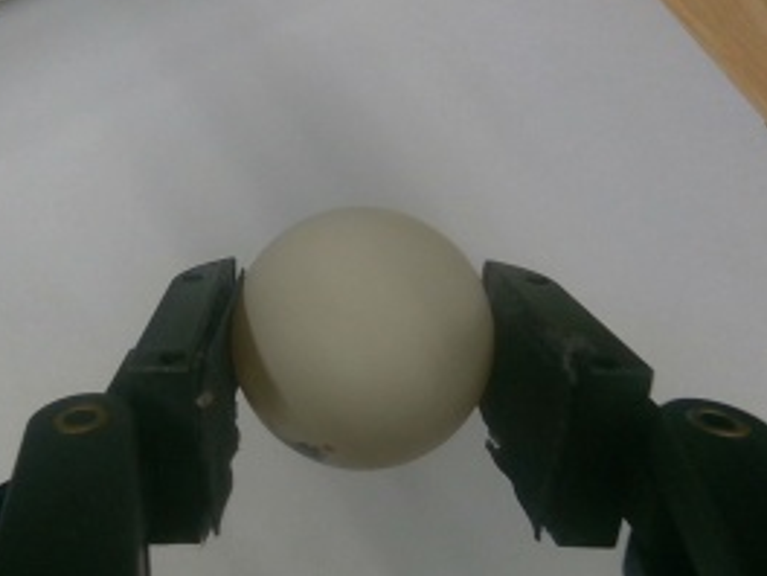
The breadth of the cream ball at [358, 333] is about 0.037 meters.
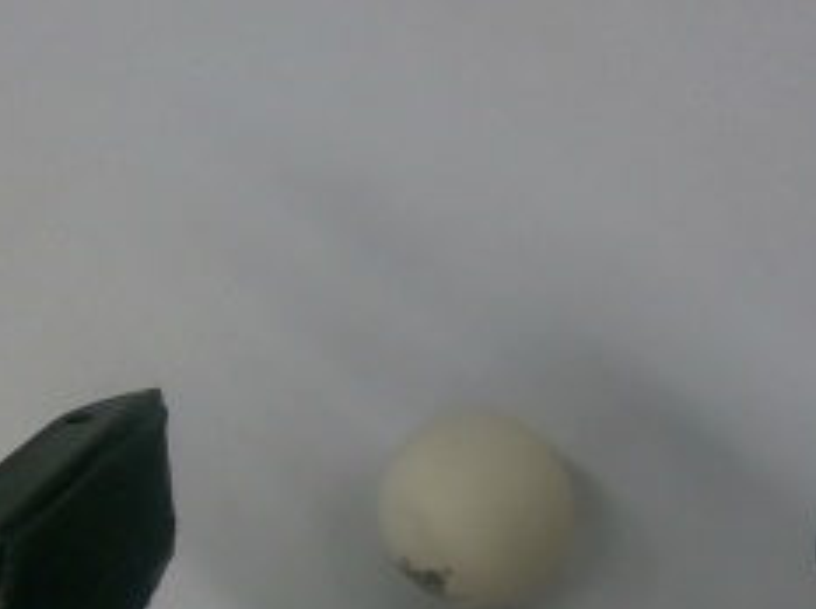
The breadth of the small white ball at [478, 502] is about 0.039 meters.
